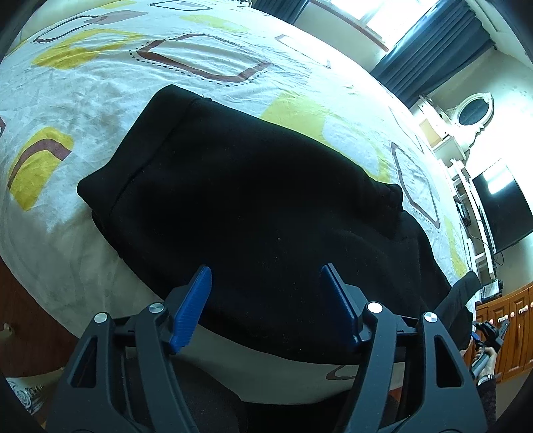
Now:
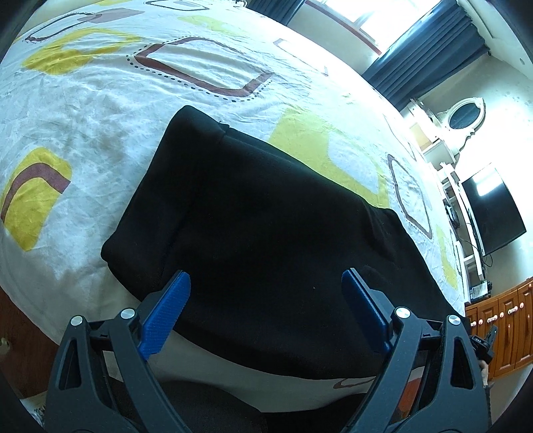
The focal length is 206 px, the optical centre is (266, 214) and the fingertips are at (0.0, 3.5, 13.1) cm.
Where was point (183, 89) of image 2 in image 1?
[180, 76]
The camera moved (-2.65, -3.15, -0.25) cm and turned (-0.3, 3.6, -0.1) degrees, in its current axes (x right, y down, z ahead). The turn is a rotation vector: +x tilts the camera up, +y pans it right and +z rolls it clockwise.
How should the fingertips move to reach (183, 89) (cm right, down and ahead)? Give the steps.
Same point in image 1: (180, 76)
Lens distortion: too large to triangulate
Depth: about 21.2 cm
Right of the camera: about -10.5 cm
Down from the camera: about -16.1 cm
From the fingertips = (right, down, depth) - fingertips = (-10.5, -16.1, 21.2) - (0.0, 3.5, 13.1) = (-10.5, -19.6, 8.1) cm
If I closed now, would that point be between the fingertips? no
